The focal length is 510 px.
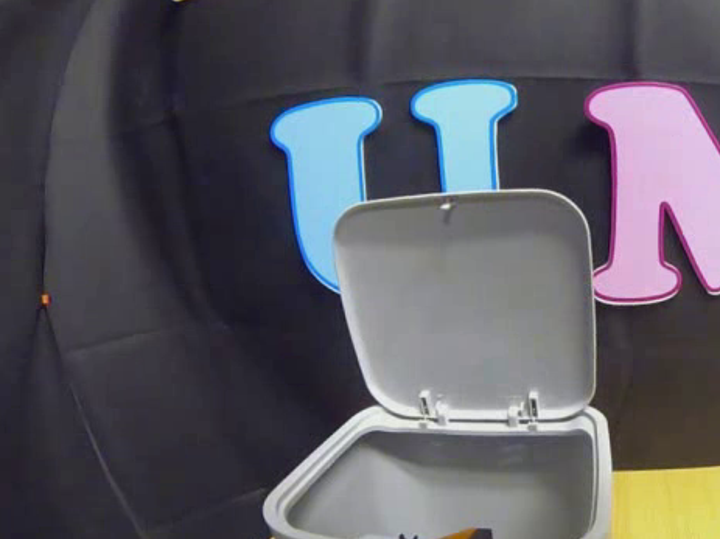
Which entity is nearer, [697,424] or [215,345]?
[697,424]

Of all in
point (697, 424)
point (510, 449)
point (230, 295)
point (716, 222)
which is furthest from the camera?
point (230, 295)

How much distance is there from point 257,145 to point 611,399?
67.2cm

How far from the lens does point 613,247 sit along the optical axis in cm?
54.7

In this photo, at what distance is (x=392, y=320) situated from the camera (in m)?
0.400

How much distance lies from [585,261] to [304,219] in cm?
47.7

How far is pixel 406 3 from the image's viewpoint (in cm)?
58.8

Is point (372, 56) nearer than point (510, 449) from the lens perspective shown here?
No

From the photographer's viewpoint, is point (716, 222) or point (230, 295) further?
point (230, 295)

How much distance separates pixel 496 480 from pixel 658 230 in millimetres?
385

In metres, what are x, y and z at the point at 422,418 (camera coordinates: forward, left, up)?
(0.409, -0.047, -0.143)

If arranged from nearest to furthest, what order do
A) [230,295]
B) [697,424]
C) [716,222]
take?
[716,222] < [697,424] < [230,295]

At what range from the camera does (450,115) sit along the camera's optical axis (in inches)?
23.48

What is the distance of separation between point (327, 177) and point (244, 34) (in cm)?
31.9

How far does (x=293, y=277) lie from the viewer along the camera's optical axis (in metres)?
0.765

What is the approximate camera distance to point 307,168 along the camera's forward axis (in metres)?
0.702

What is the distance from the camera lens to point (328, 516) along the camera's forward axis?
0.338 metres

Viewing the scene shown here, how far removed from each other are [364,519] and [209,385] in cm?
61.2

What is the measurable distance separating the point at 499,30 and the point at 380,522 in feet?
2.048

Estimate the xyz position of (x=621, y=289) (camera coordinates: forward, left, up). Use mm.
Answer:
(555, -323, -27)

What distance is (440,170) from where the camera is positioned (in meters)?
0.619

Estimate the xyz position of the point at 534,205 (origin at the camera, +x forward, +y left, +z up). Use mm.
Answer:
(323, -117, 51)

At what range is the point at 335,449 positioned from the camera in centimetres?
37.7
